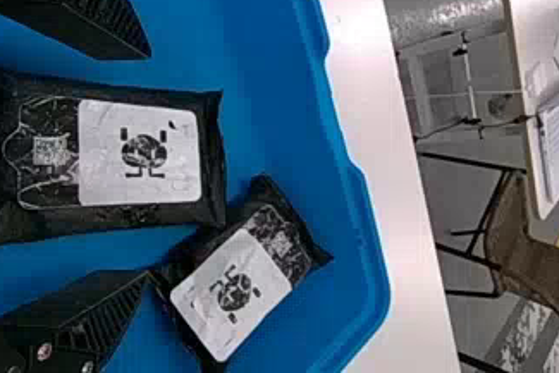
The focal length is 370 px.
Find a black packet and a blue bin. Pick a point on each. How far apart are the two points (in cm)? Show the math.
Black packet: at (104, 153), depth ≈ 19.1 cm
Blue bin: at (231, 12), depth ≈ 26.0 cm
Offset in the image plane ≈ 11.5 cm
Depth offset = 26.0 - 19.1 = 6.9 cm
Distance = √(offset in the image plane² + depth offset²) = √(11.5² + 6.9²) = 13.4 cm
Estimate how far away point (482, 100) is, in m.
2.342
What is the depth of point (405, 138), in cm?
43.0
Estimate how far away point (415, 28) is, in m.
1.875
